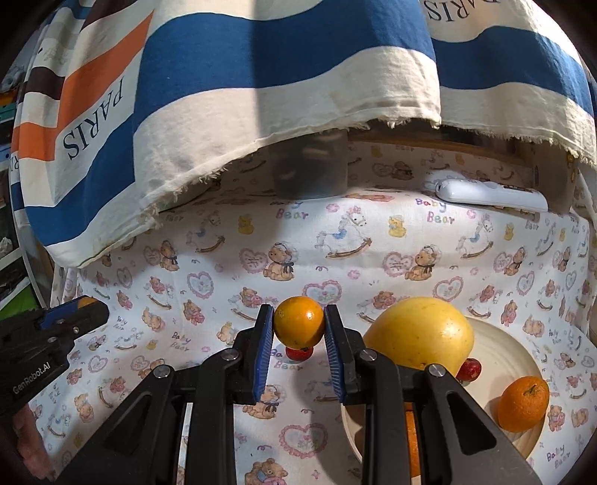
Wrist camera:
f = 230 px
Given the towel near [299, 75] and the cloth near [336, 261], the farther one from the lens is the cloth.
The distance between the camera and the large yellow fruit near [422, 336] comes out to 5 inches.
The distance between the camera and the red tomato near [469, 369] comes out to 5 inches.
The depth of the point at [369, 383] is 3 inches.
The depth of the point at [460, 320] is 5 inches.
The segment joining the large yellow fruit near [422, 336] and the cloth near [336, 261] has a length of 4 inches.
The distance from the camera to the point at [342, 138] is 8 inches.
From the camera's viewpoint, the closer of the point at [297, 300] and the point at [415, 399] is the point at [415, 399].
